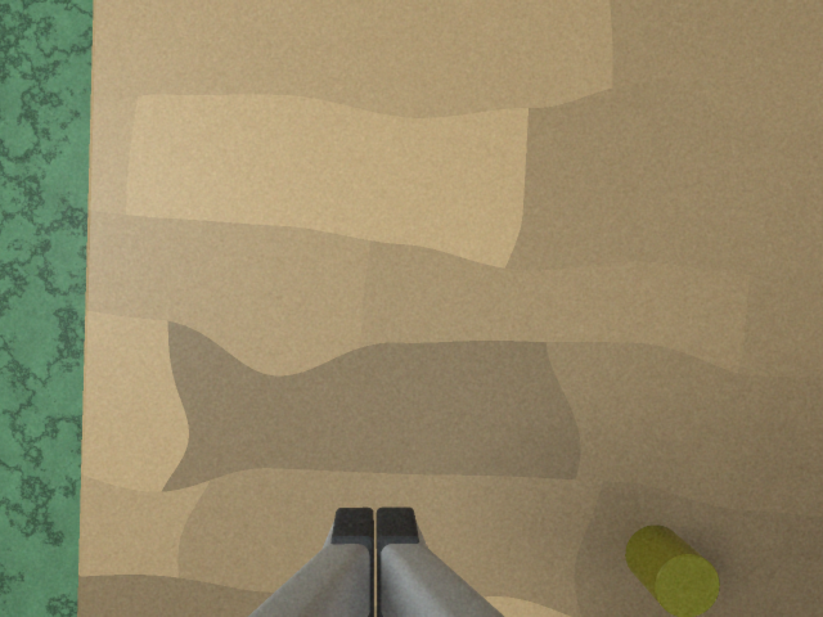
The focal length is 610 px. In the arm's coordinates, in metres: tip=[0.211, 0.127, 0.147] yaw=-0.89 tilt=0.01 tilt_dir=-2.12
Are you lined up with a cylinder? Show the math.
Cylinder: pixel (673, 571)
Going straight down, the gripper lands at: (374, 448)
Offset right in the image ≈ 0.104 m
Offset up in the image ≈ -0.037 m
Image right, in the arm's axes = (cos(yaw), sin(yaw)) = (cos(-0.89), sin(-0.89)) = (0.629, -0.777)
Image up, in the arm's axes = (-sin(yaw), cos(yaw)) = (0.777, 0.629)
Move = offset right × image right + offset up × image up = 0.104 × (0.629, -0.777) + (-0.037) × (0.777, 0.629) = (0.037, -0.104) m
New position = tip + move = (0.211, 0.127) + (0.037, -0.104) = (0.248, 0.023) m
Length of the move = √(0.037² + (-0.104)²) = 0.110 m
Lined up (within 0.02 m)? 0.110 ≥ 0.02, so no
